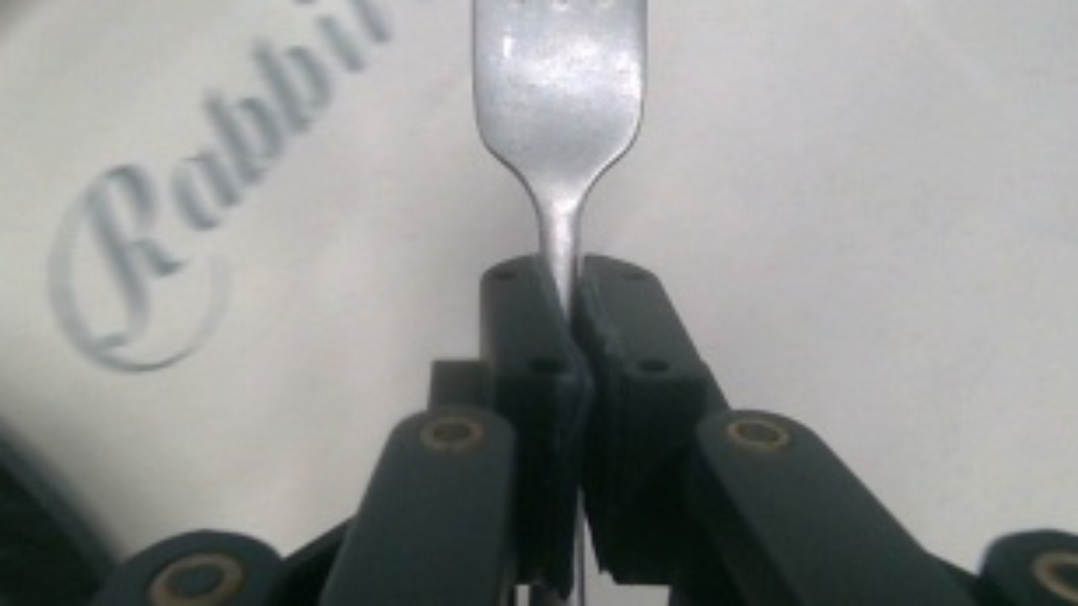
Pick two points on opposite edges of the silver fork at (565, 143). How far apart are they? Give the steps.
Actual size ≈ 1.9 cm
Edge pixels: (488, 143), (628, 143)
Size in pixels = 628 - 488 = 140 px
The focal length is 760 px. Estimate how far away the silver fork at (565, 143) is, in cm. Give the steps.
Depth = focal length · actual size / size in pixels = 760 · 1.9 / 140 = 10.3 cm
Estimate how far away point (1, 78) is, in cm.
13.3
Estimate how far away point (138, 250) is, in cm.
13.8
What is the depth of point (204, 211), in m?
0.140
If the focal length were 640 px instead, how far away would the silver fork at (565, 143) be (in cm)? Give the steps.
Depth = focal length · actual size / size in pixels = 640 · 1.9 / 140 = 8.7 cm
